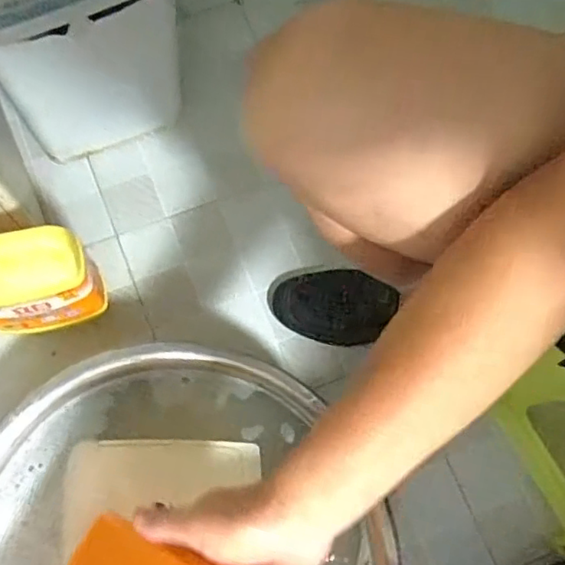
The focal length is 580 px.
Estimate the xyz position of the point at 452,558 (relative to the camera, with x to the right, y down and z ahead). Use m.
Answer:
(0.210, 0.342, 0.709)

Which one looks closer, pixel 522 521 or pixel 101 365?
pixel 101 365

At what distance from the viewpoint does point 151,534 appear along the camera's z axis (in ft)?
1.29

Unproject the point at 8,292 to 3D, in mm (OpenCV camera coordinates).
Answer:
(-296, 11, 611)

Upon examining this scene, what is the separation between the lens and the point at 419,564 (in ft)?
2.33

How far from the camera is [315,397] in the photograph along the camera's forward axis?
615 millimetres

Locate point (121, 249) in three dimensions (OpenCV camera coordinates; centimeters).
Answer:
(-22.2, -4.5, 79.2)

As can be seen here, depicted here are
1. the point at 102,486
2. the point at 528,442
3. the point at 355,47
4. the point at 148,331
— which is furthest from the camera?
the point at 148,331

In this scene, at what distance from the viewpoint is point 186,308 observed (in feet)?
2.59

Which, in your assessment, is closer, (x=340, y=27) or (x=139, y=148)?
(x=340, y=27)

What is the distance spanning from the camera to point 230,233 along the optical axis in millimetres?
806

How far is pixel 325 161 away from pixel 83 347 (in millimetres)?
503

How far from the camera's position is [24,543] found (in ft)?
1.85

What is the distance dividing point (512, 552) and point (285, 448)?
328 millimetres

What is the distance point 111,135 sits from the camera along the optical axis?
2.671ft

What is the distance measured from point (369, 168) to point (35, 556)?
0.50 metres

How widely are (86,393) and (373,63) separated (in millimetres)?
437

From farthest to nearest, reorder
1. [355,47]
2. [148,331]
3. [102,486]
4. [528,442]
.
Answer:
[148,331] > [528,442] > [102,486] > [355,47]

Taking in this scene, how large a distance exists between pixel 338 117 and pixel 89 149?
54.9 cm

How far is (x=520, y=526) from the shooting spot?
702 millimetres

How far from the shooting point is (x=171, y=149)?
843 mm

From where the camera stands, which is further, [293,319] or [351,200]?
[293,319]

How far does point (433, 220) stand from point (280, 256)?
427 millimetres
